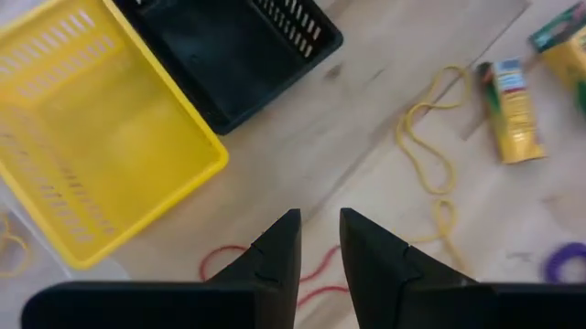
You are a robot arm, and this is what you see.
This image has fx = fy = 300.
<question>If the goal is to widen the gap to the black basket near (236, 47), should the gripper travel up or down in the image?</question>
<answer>down</answer>
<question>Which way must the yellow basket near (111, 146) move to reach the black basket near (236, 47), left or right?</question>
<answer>right</answer>
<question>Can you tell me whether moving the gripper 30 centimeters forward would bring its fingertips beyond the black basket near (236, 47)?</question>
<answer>Yes</answer>
